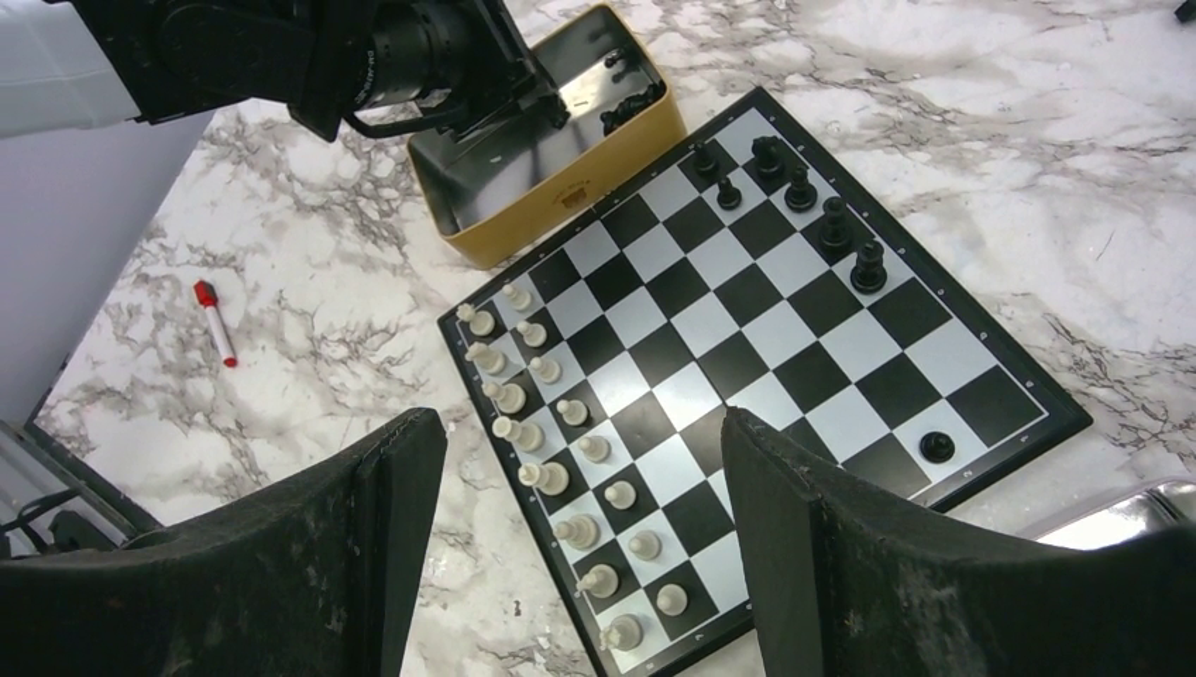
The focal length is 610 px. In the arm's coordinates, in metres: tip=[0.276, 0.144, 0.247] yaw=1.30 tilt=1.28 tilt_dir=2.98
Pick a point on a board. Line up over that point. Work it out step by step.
Board: at (700, 309)
Spot straight below the gripper: (735, 520)
Error right in the image: about -0.008 m
Error up in the image: about 0.125 m
Image right, in the arm's axes = (cos(yaw), sin(yaw)) = (cos(1.30), sin(1.30)) = (0.267, 0.964)
Image up, in the arm's axes = (-sin(yaw), cos(yaw)) = (-0.964, 0.267)
Move = error right * image right + error up * image up = -0.008 * (0.267, 0.964) + 0.125 * (-0.964, 0.267) = (-0.123, 0.026) m
Target = tip + move = (0.276, 0.144) + (-0.123, 0.026) = (0.153, 0.170) m
Length of the move = sqrt((-0.123)^2 + 0.026^2) = 0.126 m
Already lined up (within 0.02 m)? 0.126 >= 0.02, so no
